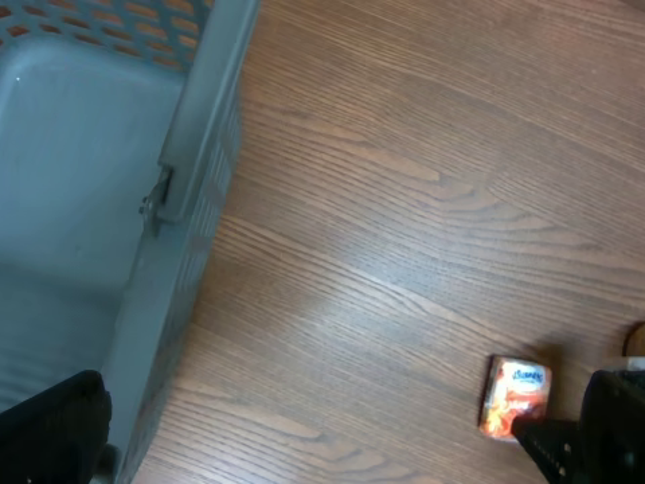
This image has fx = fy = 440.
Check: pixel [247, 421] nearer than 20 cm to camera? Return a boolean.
false
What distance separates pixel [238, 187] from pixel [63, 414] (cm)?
36.4 cm
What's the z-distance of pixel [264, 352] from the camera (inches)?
16.8 in
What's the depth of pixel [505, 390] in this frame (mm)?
416 mm
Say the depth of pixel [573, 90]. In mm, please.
457 mm
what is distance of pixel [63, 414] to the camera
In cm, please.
8.0 cm
